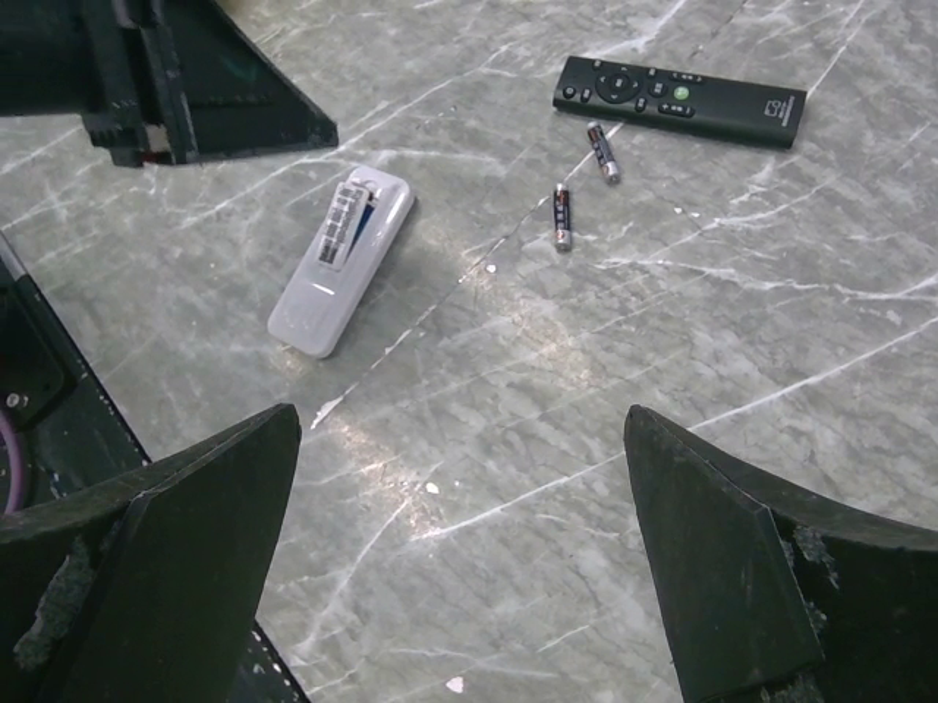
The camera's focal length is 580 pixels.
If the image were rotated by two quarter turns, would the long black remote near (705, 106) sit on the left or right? Left.
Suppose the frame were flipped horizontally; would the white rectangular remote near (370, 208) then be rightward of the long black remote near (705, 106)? Yes.
